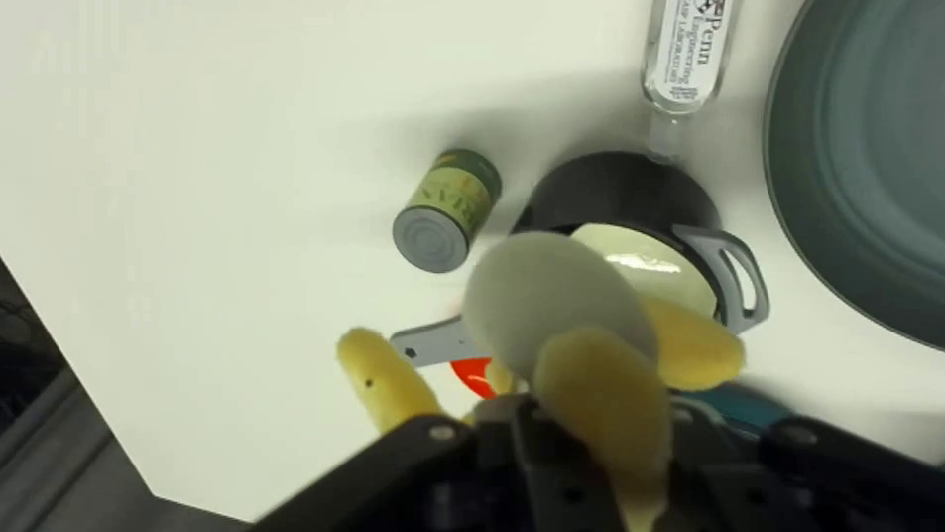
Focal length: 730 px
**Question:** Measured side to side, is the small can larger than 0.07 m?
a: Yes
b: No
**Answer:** b

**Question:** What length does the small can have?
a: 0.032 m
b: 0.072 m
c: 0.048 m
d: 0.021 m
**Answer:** b

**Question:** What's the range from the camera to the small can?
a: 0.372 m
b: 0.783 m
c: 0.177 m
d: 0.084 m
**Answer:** a

